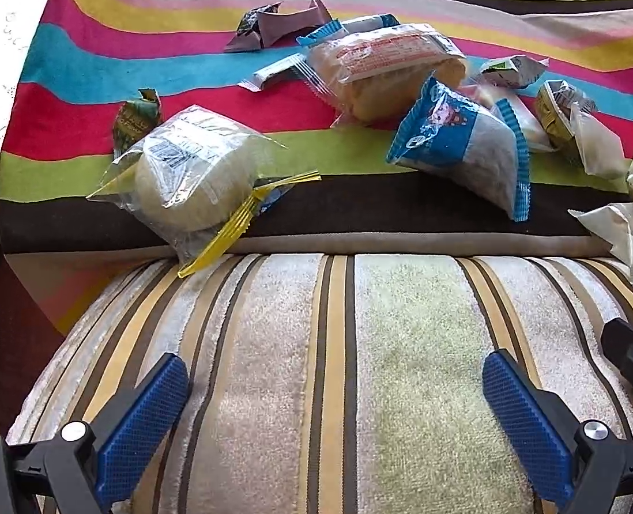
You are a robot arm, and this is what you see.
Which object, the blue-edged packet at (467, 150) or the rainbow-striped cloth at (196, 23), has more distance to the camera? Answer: As for the blue-edged packet at (467, 150) and the rainbow-striped cloth at (196, 23), the farther away is the rainbow-striped cloth.
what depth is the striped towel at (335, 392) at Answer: From where the picture was taken, the striped towel at (335, 392) is about 107 millimetres away.
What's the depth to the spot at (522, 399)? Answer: The spot at (522, 399) is at a depth of 80 millimetres.
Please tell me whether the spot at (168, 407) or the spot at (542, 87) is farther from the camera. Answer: Measured from the camera, the farther of the spot at (168, 407) and the spot at (542, 87) is the spot at (542, 87).
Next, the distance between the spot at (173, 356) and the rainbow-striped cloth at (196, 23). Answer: In the real scene, the spot at (173, 356) and the rainbow-striped cloth at (196, 23) are separated by 365 millimetres, point to point.
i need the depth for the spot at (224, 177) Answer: In this image, the depth of the spot at (224, 177) is roughly 157 millimetres.
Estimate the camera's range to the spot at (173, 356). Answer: The spot at (173, 356) is at a depth of 106 millimetres.
